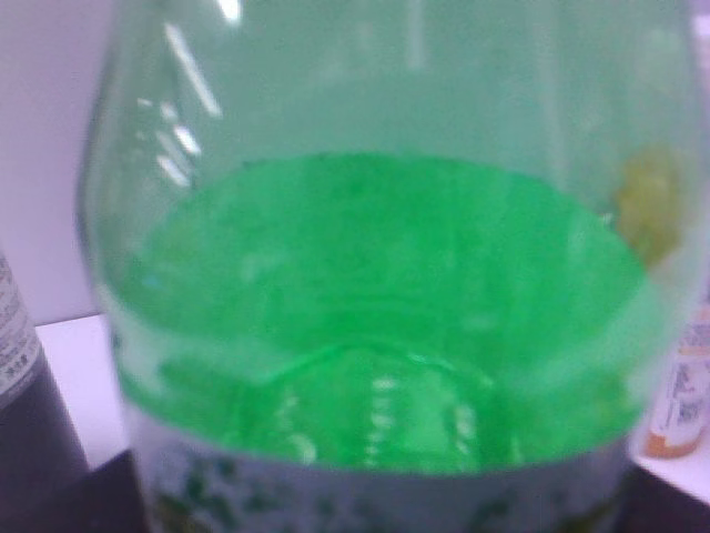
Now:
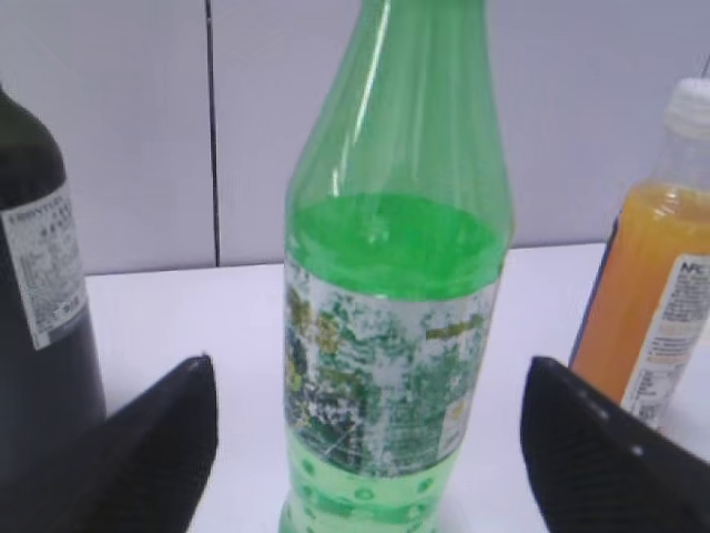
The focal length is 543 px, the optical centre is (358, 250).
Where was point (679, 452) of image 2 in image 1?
on the gripper
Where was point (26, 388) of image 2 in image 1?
out of view
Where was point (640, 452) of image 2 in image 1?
on the gripper
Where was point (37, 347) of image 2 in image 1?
out of view
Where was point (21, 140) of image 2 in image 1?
out of view
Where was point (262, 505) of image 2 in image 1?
out of view
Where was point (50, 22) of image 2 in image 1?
out of view
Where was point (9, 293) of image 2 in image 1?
out of view
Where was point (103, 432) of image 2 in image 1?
on the gripper
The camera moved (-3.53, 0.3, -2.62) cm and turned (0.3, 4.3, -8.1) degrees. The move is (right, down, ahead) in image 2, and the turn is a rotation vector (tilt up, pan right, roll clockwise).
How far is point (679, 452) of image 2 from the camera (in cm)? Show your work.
In image 1: it moves with the camera, so can't triangulate
Depth by eye ≈ 8.0 cm
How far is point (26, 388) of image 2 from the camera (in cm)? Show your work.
In image 1: out of view, so can't triangulate
Depth by eye ≈ 20.0 cm
